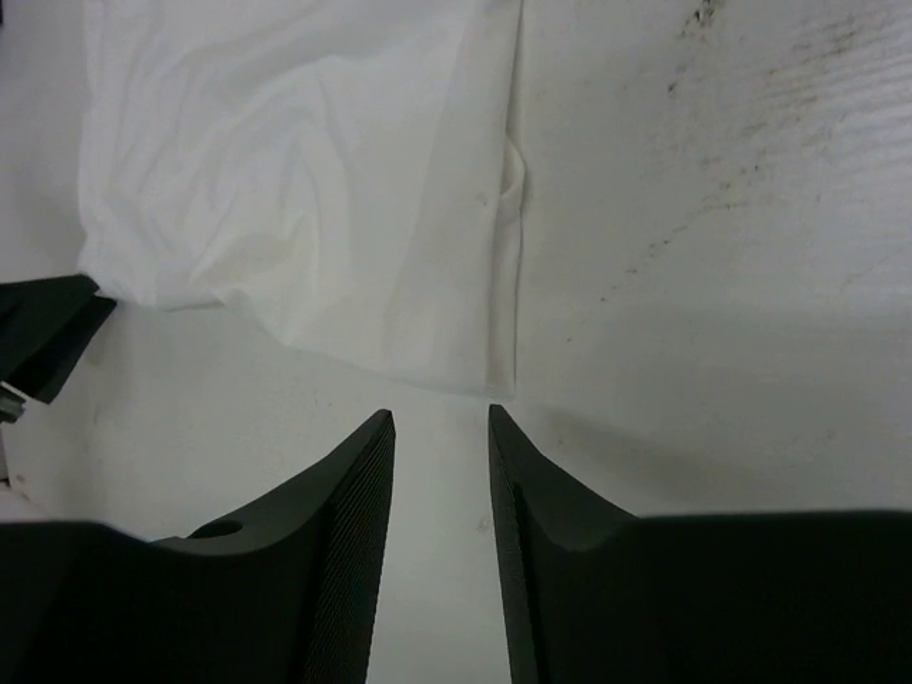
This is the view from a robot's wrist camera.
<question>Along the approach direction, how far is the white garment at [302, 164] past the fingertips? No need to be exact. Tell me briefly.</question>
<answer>About 5 inches.</answer>
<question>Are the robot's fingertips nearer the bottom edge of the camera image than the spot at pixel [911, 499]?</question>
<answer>No.</answer>
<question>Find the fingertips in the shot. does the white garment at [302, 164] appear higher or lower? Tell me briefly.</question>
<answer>The white garment at [302, 164] is higher in the shot.</answer>
